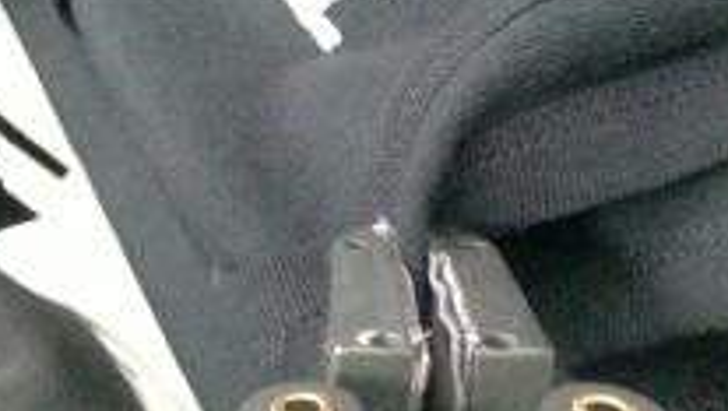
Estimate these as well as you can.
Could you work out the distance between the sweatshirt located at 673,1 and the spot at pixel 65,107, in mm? 178
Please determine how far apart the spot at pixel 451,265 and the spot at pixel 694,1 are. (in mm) 43
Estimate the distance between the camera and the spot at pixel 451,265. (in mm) 92
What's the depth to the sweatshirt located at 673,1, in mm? 93
